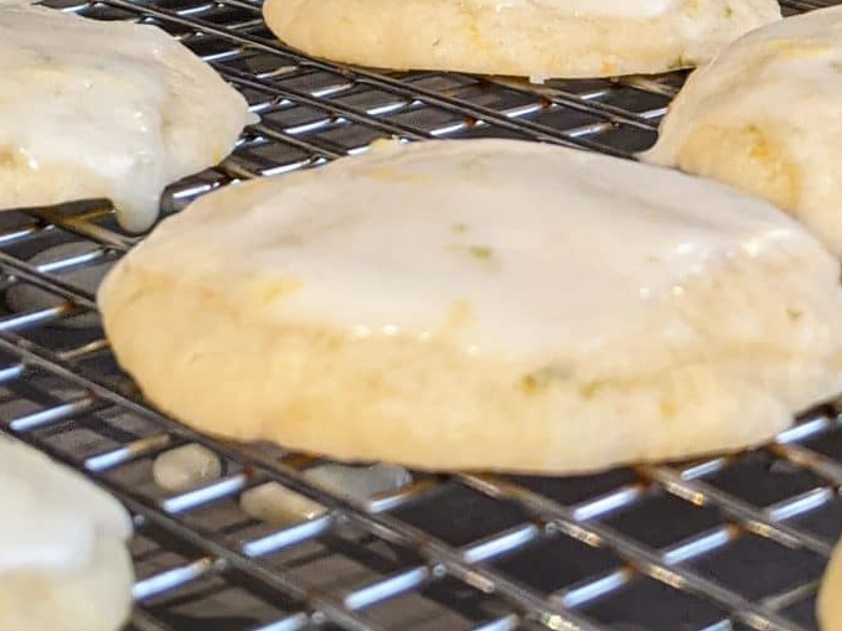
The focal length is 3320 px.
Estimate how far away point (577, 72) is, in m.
0.375
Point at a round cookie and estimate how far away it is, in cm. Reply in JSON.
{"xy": [484, 313], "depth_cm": 28.9}
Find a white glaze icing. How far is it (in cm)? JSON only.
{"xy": [474, 246], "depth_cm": 29.9}
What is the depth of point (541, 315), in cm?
29.1
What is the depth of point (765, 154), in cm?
33.6
